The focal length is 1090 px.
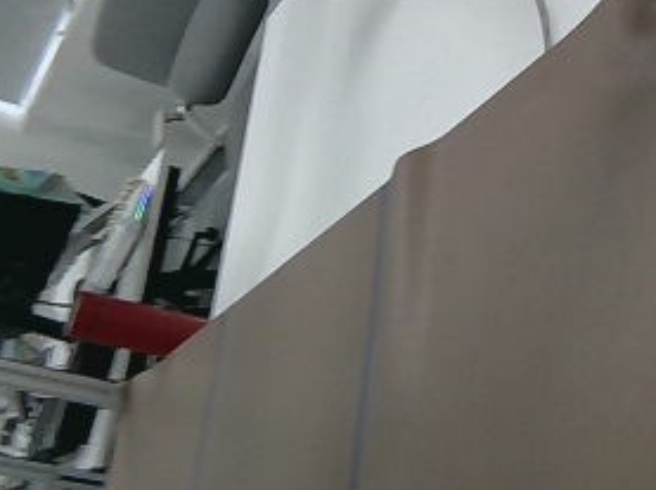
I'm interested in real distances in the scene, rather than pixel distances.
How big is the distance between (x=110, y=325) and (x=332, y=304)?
0.582m

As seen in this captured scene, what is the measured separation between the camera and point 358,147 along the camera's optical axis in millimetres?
1337

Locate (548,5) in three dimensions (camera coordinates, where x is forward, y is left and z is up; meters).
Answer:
(0.988, -0.203, 0.221)

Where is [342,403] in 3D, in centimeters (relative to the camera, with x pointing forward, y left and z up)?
(91.4, -1.3, -13.0)

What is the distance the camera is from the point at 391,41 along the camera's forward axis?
132.7cm

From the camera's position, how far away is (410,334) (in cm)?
82.8

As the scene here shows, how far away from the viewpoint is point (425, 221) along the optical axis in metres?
0.857

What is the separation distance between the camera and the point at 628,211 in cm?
61.1

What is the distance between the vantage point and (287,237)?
1.485 metres

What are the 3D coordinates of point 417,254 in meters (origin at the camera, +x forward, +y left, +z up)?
(0.856, -0.070, -0.007)

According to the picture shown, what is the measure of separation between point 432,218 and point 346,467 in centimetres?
20.6

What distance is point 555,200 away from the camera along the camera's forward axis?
687 millimetres

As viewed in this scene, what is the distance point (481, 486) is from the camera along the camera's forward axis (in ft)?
2.240

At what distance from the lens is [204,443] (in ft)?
3.991
